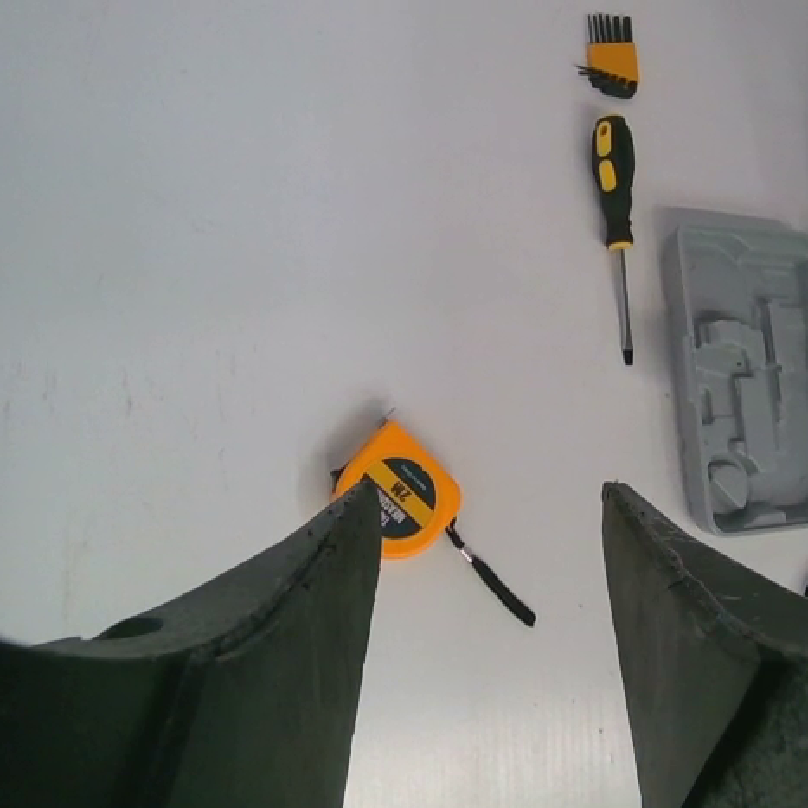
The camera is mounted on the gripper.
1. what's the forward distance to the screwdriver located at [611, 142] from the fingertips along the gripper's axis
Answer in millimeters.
Still 316 millimeters.
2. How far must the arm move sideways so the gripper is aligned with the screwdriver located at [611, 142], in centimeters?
Maybe 7.3 centimeters right.
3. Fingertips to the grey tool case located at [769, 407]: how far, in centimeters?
Around 34.4 centimeters to the grey tool case located at [769, 407].
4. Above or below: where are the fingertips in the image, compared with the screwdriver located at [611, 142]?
The fingertips appear below the screwdriver located at [611, 142] in the image.
